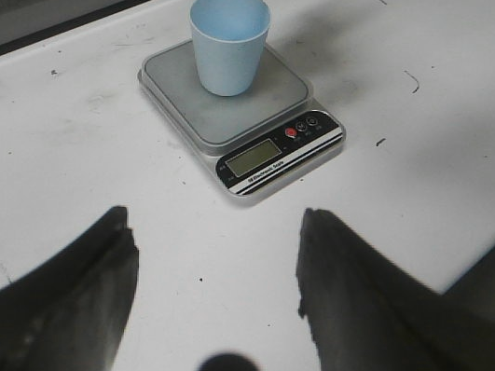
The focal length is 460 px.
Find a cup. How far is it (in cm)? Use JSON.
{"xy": [229, 20], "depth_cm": 45.4}
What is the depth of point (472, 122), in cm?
50.9
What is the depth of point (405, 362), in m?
0.069
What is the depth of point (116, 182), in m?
0.442
